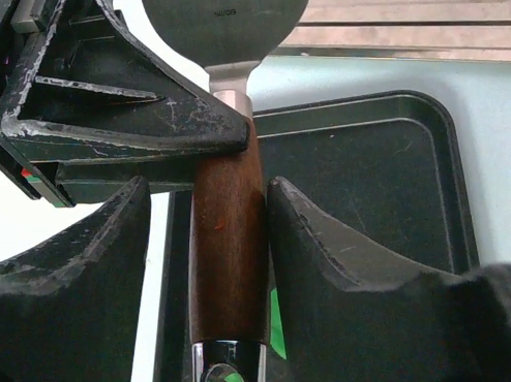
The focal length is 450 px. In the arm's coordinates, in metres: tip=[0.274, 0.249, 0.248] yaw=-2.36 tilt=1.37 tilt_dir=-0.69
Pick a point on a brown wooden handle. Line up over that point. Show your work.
Brown wooden handle: at (229, 214)
Where the gripper would land: (207, 188)
Gap right in the image ≈ 0.010 m
Gap up in the image ≈ -0.011 m
Image right, in the arm's axes = (cos(yaw), sin(yaw)) = (cos(-2.36), sin(-2.36)) = (-0.710, -0.704)
Image up, in the arm's axes = (-sin(yaw), cos(yaw)) = (0.704, -0.710)
Move = gap right * image right + gap up * image up = 0.010 * (-0.710, -0.704) + (-0.011) * (0.704, -0.710) = (-0.015, 0.001) m
Target = tip + move = (0.274, 0.249) + (-0.015, 0.001) = (0.259, 0.250) m
Distance to move = sqrt((-0.015)^2 + 0.001^2) = 0.015 m
Lined up before moving (within 0.02 m)? 0.015 < 0.02, so yes
